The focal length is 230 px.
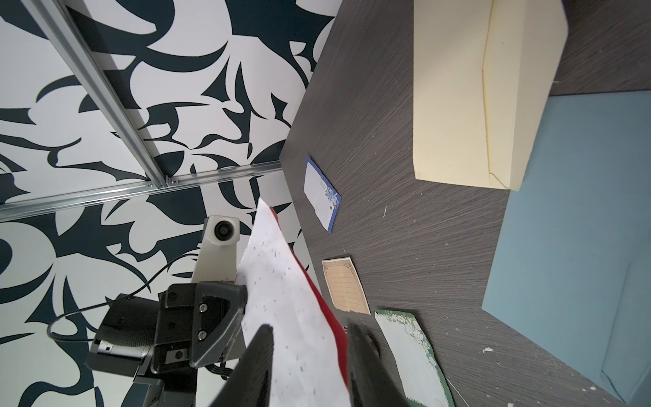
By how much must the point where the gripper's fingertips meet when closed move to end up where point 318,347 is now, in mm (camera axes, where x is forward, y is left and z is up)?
(18, -2, -15)

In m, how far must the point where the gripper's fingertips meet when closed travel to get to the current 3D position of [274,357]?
0.060

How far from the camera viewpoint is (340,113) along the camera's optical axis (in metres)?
0.450

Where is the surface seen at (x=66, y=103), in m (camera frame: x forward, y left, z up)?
(0.411, 0.447, 0.172)

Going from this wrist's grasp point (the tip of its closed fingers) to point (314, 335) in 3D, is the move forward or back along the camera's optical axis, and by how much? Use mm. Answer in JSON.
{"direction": "forward", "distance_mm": 22}

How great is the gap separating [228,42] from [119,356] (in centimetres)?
46.3

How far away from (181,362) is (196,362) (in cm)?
2.9

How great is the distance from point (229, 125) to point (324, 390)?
0.620 m

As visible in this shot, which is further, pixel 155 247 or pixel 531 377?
pixel 155 247

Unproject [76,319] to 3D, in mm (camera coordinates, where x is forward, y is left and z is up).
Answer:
(587, 611, -275)

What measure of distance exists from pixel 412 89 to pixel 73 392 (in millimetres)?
940

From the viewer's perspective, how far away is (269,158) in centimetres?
82.7

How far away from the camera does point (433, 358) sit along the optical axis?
14.18 inches

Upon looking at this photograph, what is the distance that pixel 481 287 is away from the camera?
0.269 m

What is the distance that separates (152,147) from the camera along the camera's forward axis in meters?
0.592

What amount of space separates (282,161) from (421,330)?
2.022ft

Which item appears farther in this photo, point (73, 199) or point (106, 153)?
point (73, 199)

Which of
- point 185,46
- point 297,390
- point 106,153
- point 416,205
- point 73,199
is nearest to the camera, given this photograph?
point 297,390

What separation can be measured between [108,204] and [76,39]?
19.48 inches

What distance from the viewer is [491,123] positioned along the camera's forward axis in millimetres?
223

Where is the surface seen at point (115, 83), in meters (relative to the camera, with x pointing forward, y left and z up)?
(0.418, 0.363, 0.210)

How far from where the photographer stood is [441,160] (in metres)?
0.280

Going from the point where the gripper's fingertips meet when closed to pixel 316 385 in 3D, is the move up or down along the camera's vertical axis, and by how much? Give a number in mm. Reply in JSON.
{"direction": "down", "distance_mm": 31}

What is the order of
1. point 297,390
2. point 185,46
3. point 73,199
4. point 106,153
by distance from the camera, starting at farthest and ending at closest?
point 73,199 → point 106,153 → point 185,46 → point 297,390

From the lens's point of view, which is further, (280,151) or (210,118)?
(280,151)

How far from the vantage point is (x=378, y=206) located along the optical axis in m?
0.405

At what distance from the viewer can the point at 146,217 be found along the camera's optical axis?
70.2cm
